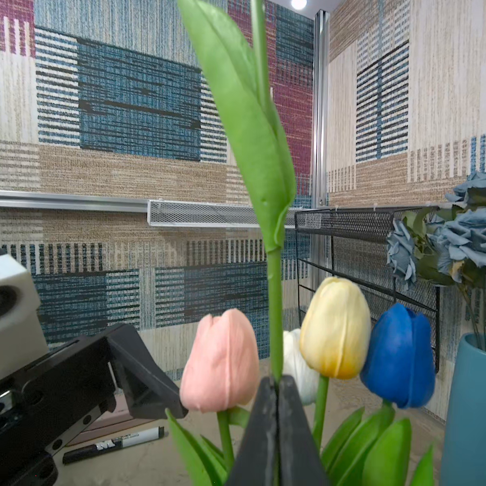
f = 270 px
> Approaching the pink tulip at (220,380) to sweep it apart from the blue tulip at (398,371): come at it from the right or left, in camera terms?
Right
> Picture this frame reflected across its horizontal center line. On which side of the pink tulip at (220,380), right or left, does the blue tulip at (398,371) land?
Right
